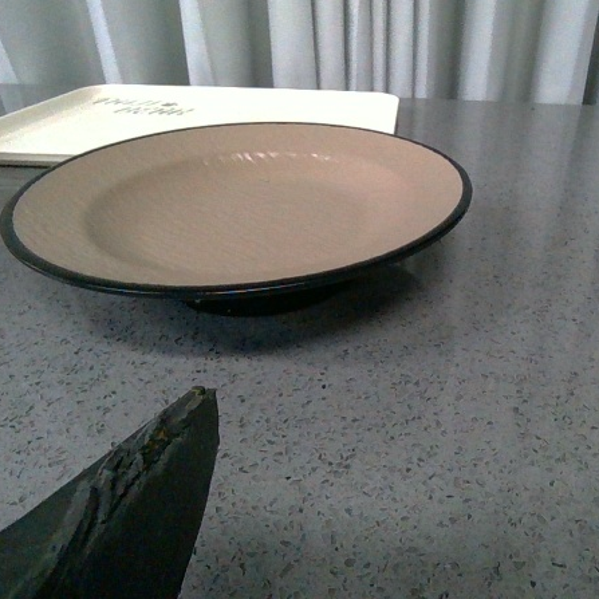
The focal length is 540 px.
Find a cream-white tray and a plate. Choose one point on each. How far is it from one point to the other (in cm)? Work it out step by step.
Cream-white tray: at (82, 119), depth ≈ 57.1 cm
Plate: at (232, 211), depth ≈ 31.6 cm
Gap across the image ≈ 26.9 cm
Depth gap = 57.1 - 31.6 = 25.5 cm
Total distance = sqrt(gap across the image^2 + depth gap^2) = sqrt(26.9^2 + 25.5^2) = 37.1 cm
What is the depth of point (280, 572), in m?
0.147
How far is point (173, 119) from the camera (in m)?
0.571
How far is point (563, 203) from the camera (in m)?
0.392
